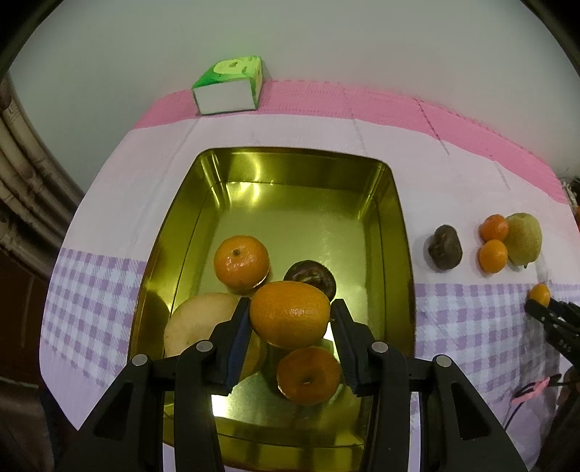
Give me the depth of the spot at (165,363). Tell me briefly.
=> Looks like 0.068 m.
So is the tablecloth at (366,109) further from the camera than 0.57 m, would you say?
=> No
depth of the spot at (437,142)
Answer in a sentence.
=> It's 0.273 m away.
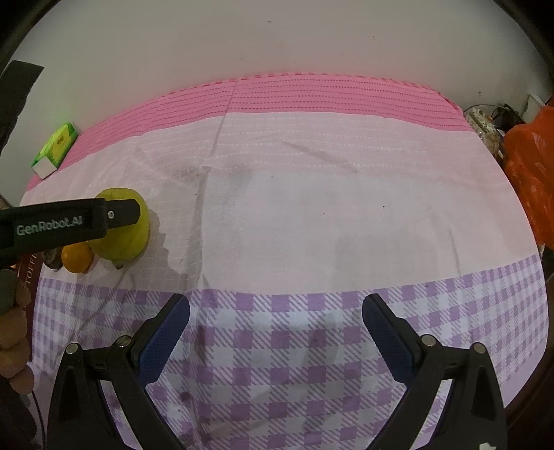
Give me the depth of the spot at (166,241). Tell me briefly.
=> Looks like 0.174 m.
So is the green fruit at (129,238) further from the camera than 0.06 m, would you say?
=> Yes
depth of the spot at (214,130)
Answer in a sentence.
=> It's 0.247 m away.
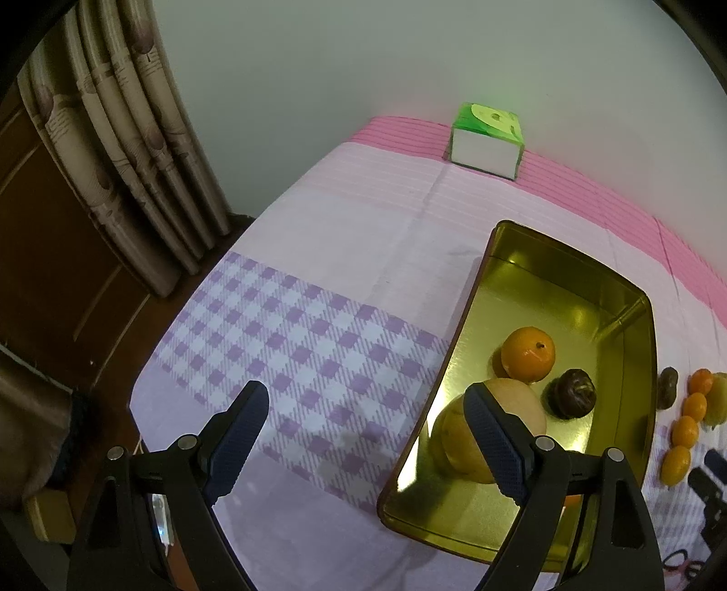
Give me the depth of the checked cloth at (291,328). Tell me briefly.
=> Looks like 0.216 m.
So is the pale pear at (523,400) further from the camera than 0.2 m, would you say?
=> No
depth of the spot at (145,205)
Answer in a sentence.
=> It's 0.623 m away.
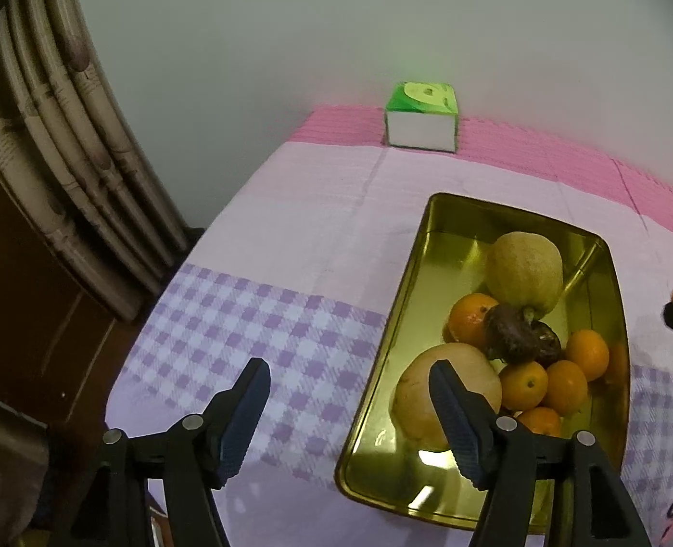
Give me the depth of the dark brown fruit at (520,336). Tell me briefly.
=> Looks like 0.137 m.
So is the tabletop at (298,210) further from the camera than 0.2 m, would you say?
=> Yes
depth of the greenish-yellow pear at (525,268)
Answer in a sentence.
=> It's 0.168 m away.
